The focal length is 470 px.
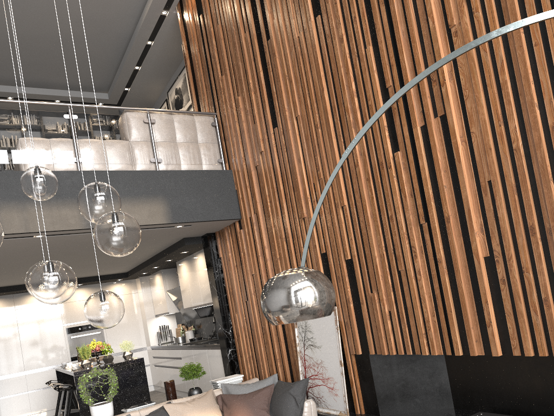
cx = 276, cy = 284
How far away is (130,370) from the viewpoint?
637cm

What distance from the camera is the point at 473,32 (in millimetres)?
2889

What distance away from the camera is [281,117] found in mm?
4742

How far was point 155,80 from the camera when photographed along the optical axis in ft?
27.1

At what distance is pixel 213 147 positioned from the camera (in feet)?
18.8

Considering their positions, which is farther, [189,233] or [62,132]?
[189,233]

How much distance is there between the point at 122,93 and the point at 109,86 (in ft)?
1.02

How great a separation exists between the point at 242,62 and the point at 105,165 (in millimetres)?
1875

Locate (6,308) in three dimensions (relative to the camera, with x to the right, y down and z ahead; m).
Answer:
(-4.84, 0.42, 8.47)

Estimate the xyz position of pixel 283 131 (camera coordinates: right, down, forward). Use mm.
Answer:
(62, -1539, 4744)

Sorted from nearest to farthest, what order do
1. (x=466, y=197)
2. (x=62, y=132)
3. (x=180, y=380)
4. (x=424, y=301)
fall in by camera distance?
1. (x=466, y=197)
2. (x=424, y=301)
3. (x=62, y=132)
4. (x=180, y=380)

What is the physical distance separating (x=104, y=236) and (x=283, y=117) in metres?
2.86

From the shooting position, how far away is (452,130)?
3059mm

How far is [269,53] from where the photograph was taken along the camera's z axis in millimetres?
4775

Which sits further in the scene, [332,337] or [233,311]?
[233,311]

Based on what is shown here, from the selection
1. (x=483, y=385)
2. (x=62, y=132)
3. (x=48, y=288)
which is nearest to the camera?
(x=48, y=288)

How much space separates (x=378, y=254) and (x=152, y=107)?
23.4 ft

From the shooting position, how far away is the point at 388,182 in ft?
11.9

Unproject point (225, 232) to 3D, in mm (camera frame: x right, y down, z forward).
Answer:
(-657, -675, 6088)

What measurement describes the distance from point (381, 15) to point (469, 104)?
3.58 ft

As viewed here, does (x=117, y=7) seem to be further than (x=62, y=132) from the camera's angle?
Yes

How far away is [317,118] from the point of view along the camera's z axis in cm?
423

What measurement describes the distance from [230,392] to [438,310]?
7.61ft
